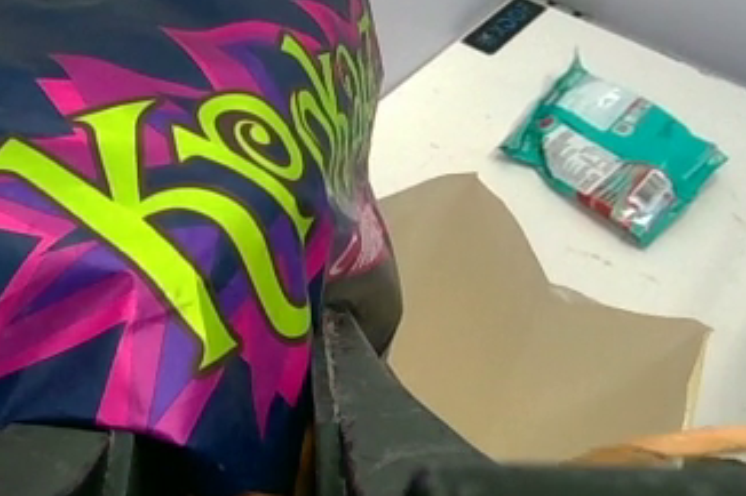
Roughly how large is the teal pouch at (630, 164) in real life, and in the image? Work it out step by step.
Actual size ≈ 14.3 cm
Edge pixels: (541, 101), (687, 204)
Apparent size = √((687 − 541)² + (204 − 101)²) = 179 px
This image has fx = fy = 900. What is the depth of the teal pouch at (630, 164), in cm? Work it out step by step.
Distance from the camera = focal length × actual size / apparent size = 900 × 14.3 / 179 = 71.9 cm
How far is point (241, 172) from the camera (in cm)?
11.4
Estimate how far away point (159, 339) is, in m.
0.094
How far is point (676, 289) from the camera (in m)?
0.642
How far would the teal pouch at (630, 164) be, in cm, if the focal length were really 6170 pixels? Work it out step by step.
Distance from the camera = focal length × actual size / apparent size = 6170 × 14.3 / 179 = 492.9 cm
